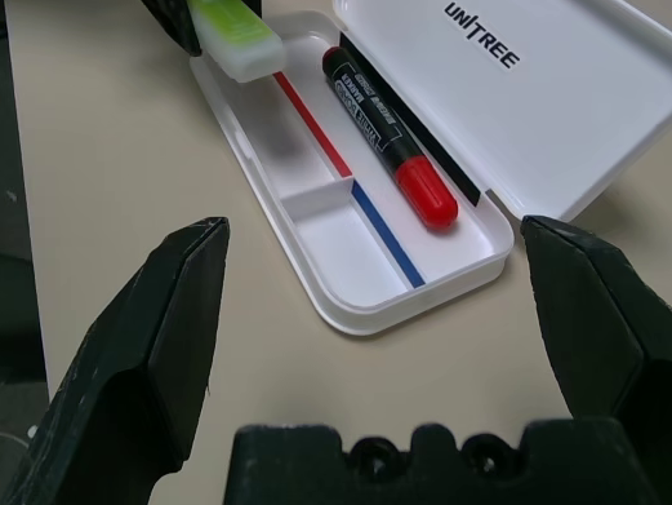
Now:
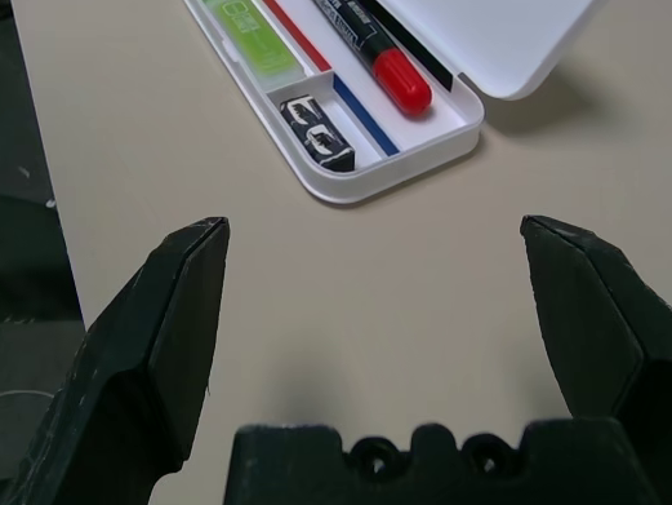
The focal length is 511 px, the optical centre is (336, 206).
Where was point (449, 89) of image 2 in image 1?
[475, 204]
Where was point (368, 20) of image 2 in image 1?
[392, 120]
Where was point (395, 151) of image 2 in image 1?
[417, 277]
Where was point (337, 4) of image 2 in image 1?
[359, 98]
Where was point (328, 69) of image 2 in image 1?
[347, 174]
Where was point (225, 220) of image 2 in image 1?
on the gripper
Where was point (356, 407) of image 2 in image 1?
out of view
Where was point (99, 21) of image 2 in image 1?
[105, 95]
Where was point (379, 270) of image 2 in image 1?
[398, 424]
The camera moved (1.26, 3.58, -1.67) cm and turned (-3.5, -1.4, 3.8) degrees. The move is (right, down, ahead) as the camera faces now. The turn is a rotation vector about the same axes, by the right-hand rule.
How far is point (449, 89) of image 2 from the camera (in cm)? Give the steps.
Same point in image 1: (475, 204)
Lens distortion: small
Corrected for the turn = (475, 204) rotated by (3.5, 1.4, -3.8) degrees = (487, 163)
Parallax in y = 163 − 89 = 74 px
Pixels from centre = 163 − 206 = -43 px
Depth = (focal length × move down − pixels from centre × move ahead) ÷ parallax = (511 × 3.58 − (-43) × (-1.67)) ÷ 74 = (1829.38 − 71.81) ÷ 74 = 1757.57 ÷ 74 = 23.8 cm
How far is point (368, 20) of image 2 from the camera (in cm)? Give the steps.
Same point in image 1: (392, 120)
Lens distortion: small
Corrected for the turn = (392, 120) rotated by (3.5, 1.4, -3.8) degrees = (398, 83)
Parallax in y = 83 − 20 = 63 px
Pixels from centre = 83 − 206 = -123 px
Depth = (focal length × move down − pixels from centre × move ahead) ÷ parallax = (511 × 3.58 − (-123) × (-1.67)) ÷ 63 = (1829.38 − 205.41) ÷ 63 = 1623.97 ÷ 63 = 25.8 cm
